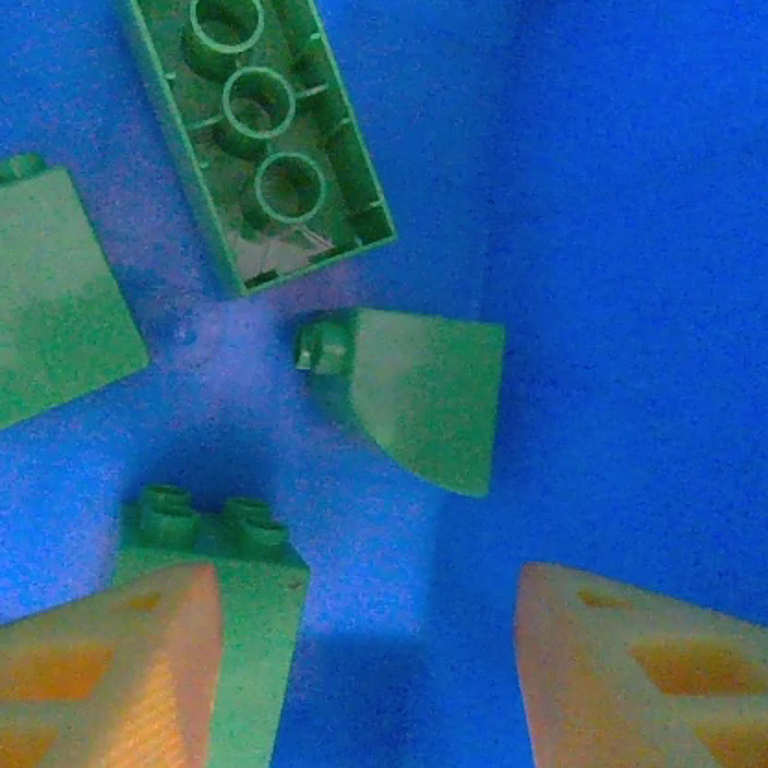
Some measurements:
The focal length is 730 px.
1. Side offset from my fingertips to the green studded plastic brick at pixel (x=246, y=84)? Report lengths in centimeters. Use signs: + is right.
-2.3
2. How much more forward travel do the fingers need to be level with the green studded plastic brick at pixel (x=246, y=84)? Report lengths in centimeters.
7.4
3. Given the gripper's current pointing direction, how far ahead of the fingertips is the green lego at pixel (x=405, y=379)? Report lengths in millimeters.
42
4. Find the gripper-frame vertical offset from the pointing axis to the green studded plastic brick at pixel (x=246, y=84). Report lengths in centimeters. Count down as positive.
-5.4
